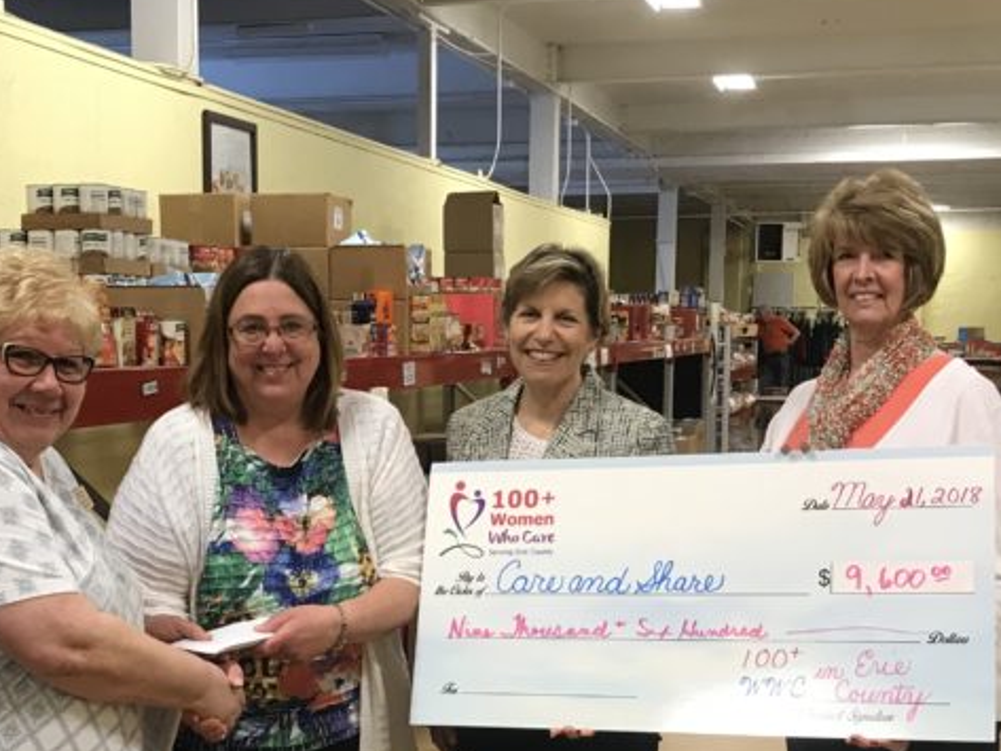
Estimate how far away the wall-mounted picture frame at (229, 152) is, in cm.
582.4
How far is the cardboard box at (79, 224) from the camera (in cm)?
361.5
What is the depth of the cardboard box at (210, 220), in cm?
473.0
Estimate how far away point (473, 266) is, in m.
7.352
